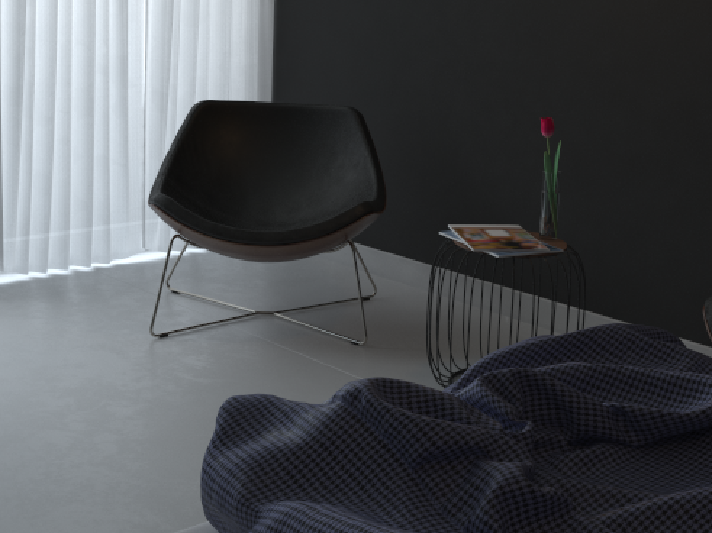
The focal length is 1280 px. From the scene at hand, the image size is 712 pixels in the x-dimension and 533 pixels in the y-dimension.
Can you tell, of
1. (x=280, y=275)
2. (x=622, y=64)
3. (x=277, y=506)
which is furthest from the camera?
(x=280, y=275)

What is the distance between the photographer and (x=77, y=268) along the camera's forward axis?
16.1 feet

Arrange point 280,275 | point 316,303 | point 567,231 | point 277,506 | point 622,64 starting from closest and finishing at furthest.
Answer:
point 277,506 → point 622,64 → point 567,231 → point 316,303 → point 280,275

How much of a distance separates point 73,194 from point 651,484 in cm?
340

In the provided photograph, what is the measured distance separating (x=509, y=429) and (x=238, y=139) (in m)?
2.88

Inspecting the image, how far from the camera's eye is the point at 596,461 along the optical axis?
73.4 inches

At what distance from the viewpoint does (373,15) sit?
4.79 metres

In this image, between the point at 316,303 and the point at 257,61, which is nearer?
the point at 316,303

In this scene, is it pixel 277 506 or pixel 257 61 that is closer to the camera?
pixel 277 506

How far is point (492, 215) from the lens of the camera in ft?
14.7

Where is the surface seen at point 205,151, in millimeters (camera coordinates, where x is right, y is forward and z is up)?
(-531, 4489, 406)

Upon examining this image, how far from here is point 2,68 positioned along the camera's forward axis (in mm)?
4509

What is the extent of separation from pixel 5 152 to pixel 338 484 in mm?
3197

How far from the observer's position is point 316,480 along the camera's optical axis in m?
1.72

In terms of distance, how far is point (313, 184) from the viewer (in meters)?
4.50

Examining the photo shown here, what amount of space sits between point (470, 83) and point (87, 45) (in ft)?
4.64

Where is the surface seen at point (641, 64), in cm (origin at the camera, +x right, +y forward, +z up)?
(88, 393, 63)

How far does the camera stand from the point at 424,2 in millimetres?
4585

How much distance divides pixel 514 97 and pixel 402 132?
1.87 ft

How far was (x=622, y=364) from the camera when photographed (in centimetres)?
210

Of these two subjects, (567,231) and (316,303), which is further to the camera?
(316,303)

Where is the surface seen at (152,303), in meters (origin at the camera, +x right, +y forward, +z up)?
(-0.71, 4.48, -0.13)

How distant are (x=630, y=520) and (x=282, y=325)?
8.80 feet
